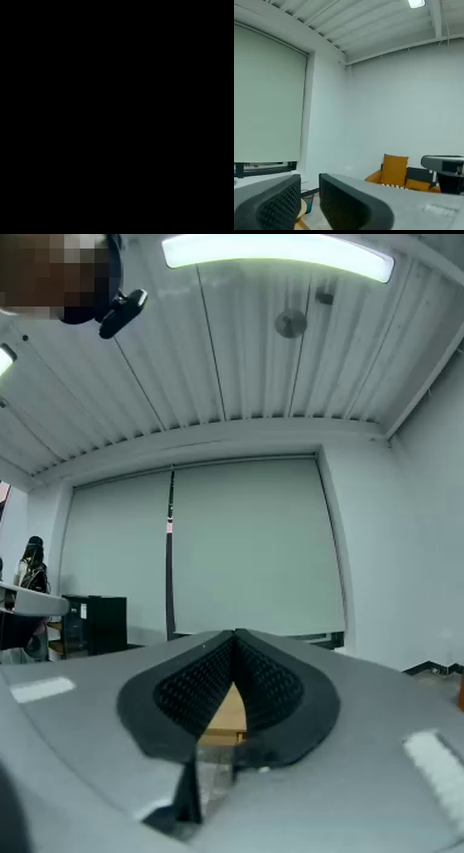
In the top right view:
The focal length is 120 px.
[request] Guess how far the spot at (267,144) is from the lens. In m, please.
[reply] 1.337 m or so.
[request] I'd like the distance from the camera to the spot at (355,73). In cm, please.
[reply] The depth is 265.0 cm.
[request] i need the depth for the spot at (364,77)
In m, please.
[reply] It's about 2.542 m away.
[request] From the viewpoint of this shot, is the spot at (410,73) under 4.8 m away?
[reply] Yep.
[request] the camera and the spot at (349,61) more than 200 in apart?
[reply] Nope.
